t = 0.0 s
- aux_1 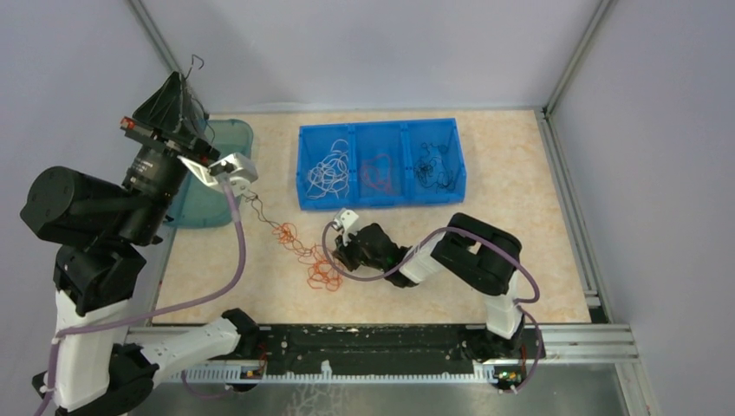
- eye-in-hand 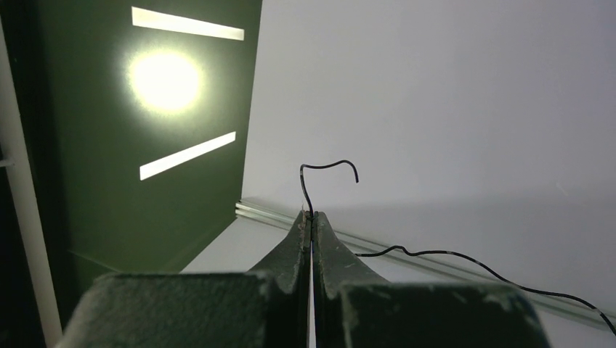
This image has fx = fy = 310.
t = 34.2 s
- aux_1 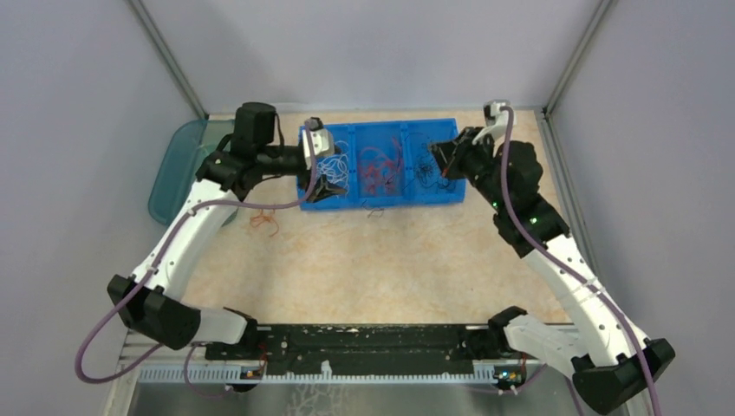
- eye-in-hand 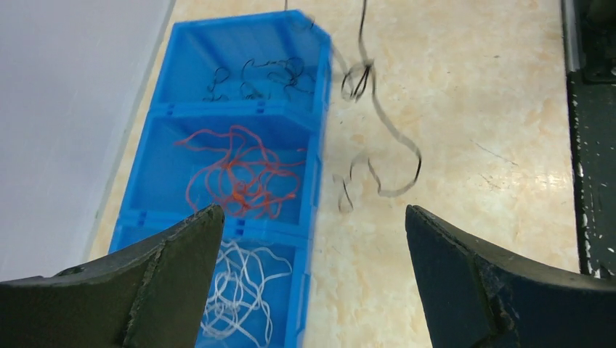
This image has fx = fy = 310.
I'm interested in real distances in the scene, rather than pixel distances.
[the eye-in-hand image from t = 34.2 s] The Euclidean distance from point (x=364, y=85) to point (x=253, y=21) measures 19 centimeters.
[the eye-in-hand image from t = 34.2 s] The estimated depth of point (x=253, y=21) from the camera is 45 centimeters.
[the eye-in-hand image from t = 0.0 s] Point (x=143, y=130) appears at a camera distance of 111 centimeters.
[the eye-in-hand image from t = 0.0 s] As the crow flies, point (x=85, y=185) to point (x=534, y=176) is 152 centimeters.
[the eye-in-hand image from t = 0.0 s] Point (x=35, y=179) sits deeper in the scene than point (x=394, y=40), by 61 centimeters.
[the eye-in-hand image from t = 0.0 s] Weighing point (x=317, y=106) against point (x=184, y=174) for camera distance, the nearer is point (x=317, y=106).
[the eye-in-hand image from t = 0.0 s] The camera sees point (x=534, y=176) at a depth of 64 centimeters.
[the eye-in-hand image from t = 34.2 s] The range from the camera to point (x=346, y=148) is 47 centimeters.
